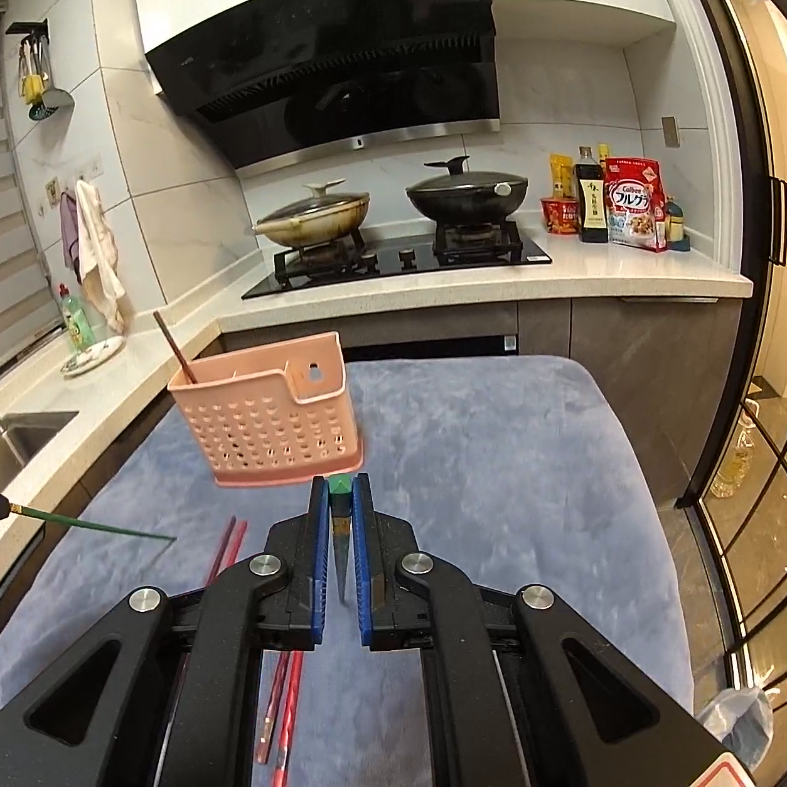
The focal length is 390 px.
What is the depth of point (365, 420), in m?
0.515
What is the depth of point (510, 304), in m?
0.721
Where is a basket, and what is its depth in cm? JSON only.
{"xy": [268, 414], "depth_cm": 39.1}
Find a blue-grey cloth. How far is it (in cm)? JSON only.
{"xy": [508, 462], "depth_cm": 39.1}
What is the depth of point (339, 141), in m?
1.041
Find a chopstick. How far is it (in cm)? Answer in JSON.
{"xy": [282, 672], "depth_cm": 24.8}
